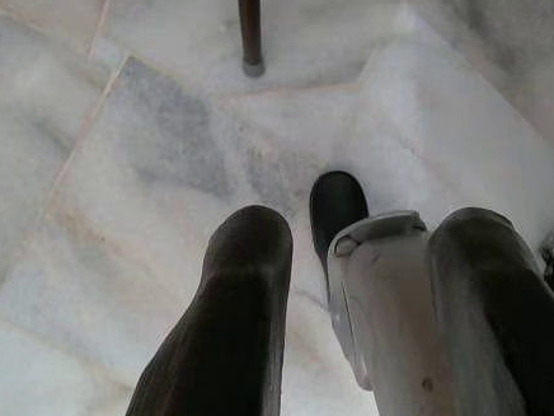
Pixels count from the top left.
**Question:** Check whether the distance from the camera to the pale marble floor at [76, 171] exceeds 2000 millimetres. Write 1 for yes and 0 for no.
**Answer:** 0

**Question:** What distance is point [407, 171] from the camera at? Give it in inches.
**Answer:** 25.2 inches

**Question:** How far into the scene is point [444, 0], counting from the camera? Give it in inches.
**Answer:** 24.2 inches

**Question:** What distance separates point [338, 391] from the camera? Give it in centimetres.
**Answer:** 67.6 centimetres

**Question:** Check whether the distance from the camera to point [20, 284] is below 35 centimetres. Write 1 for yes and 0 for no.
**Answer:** 0

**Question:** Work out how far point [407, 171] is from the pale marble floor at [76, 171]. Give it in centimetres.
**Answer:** 40.8 centimetres

